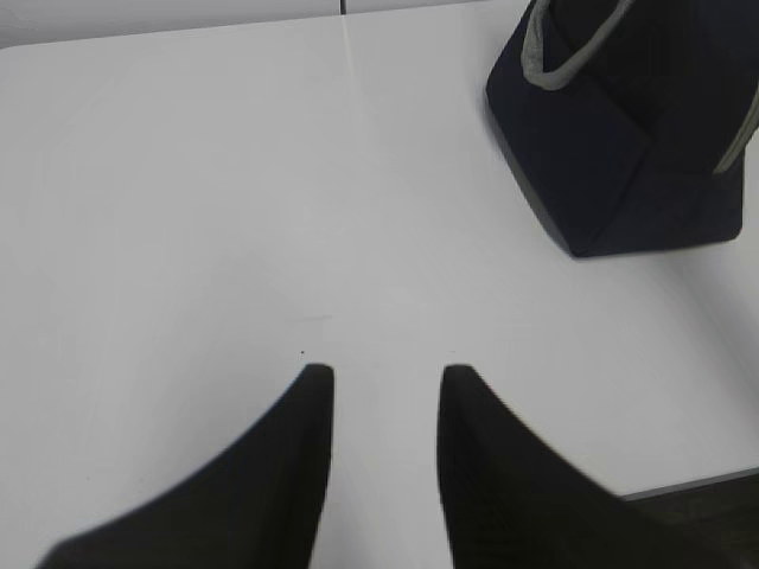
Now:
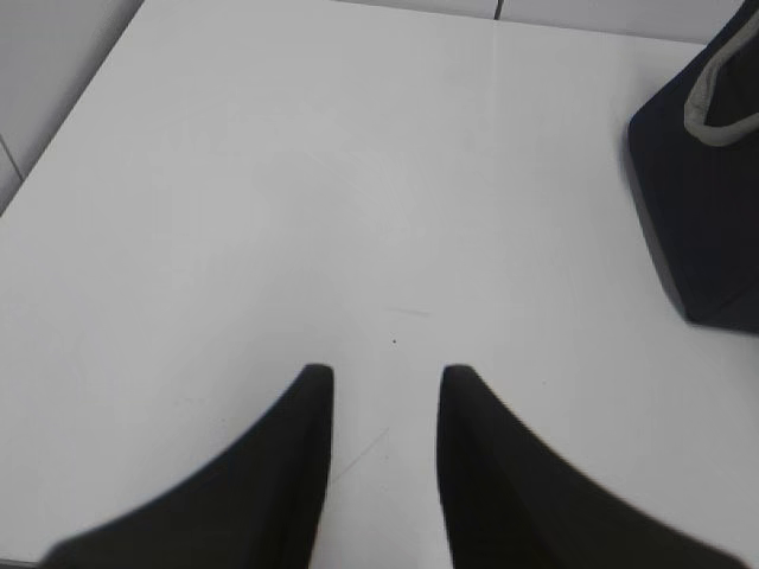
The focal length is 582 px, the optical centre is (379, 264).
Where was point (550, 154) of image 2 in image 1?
[419, 132]
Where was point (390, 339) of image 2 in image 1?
[299, 352]
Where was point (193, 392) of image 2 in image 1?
[108, 462]
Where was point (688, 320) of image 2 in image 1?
[573, 256]
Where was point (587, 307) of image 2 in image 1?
[480, 269]
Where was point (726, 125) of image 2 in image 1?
[557, 67]
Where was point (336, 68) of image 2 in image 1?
[192, 97]
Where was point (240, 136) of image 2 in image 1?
[106, 190]
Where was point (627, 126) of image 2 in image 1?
[485, 88]
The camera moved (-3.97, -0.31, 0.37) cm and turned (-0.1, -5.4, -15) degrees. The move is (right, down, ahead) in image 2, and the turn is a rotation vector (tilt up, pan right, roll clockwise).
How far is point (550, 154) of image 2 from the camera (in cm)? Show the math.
In image 1: (419, 132)
Lens distortion: small
Without the rotation = (419, 132) rotated by (0.1, 5.4, 15) degrees = (508, 151)
Parallax in x = 508 − 550 = -42 px
Pixels from centre = 508 − 379 = 129 px
Depth = (focal length × move right − pixels from centre × move ahead) / parallax = (582 × (-3.97) − 129 × 0.37) / (-42) = (-2310.54 − 47.73) / (-42) = -2358.27 / (-42) = 56.1 cm
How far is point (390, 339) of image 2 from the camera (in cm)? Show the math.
In image 1: (299, 352)
Lens distortion: small
Without the rotation = (299, 352) rotated by (0.1, 5.4, 15) degrees = (334, 334)
Parallax in x = 334 − 390 = -56 px
Pixels from centre = 334 − 379 = -45 px
Depth = (focal length × move right − pixels from centre × move ahead) / parallax = (582 × (-3.97) − (-45) × 0.37) / (-56) = (-2310.54 − (-16.65)) / (-56) = -2293.89 / (-56) = 41.0 cm
